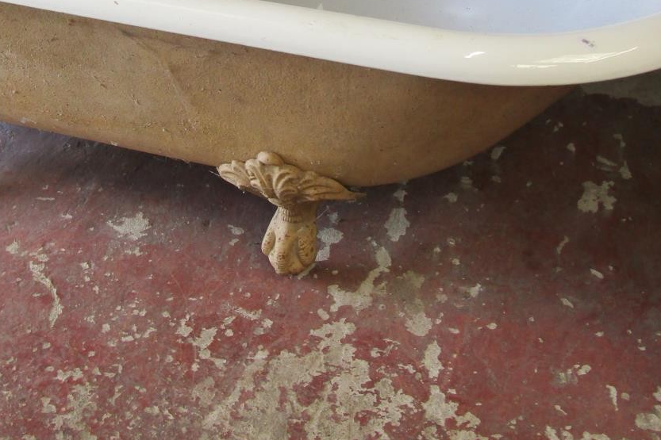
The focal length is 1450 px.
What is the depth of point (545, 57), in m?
1.669
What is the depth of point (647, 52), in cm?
165.0
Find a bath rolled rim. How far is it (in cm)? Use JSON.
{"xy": [245, 11], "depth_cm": 178.3}
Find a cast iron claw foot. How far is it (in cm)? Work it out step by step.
Location: (289, 204)
Endpoints: (260, 153), (314, 261)
Size in pixels = sqrt((314 - 260)^2 + (261 - 153)^2) = 121 px
Real size ≈ 17.1 cm
Depth = focal length * real size / size in pixels = 1450 * 17.1 / 121 = 204.9 cm
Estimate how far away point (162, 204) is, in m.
2.290
